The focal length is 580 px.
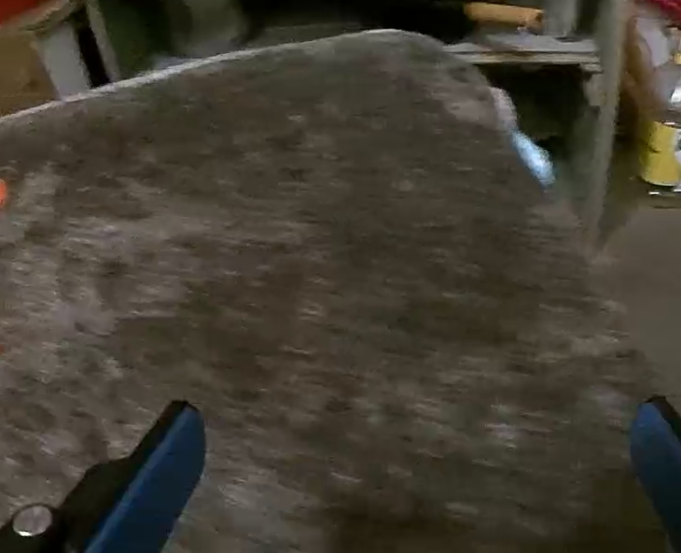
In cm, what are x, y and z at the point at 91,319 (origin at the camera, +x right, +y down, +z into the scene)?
(-11.6, 2.1, 25.0)

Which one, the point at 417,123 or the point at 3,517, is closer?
the point at 3,517

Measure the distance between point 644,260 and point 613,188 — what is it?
196mm

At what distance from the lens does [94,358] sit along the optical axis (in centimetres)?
23.3

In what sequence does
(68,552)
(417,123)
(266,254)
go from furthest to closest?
(417,123), (266,254), (68,552)

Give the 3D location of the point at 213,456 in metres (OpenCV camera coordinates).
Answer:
(-0.046, 0.063, 0.192)

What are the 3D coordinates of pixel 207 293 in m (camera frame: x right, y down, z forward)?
(-0.059, 0.008, 0.249)

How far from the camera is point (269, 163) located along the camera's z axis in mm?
314

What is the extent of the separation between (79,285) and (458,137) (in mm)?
215

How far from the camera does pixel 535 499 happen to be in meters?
0.16

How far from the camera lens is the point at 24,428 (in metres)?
0.21

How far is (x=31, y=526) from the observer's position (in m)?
0.07

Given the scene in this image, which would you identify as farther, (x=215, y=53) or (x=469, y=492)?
(x=215, y=53)

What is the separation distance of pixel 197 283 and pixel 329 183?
86mm

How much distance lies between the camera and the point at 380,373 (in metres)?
0.21

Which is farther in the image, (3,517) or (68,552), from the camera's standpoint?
(3,517)

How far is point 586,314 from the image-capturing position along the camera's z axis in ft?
0.68

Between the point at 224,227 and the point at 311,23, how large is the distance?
695 mm

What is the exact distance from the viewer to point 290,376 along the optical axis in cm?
21.2

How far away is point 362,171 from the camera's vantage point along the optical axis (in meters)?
0.29

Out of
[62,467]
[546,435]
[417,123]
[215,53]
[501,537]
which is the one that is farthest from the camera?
[215,53]

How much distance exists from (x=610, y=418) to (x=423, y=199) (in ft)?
0.45

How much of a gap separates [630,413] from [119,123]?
36.7 centimetres
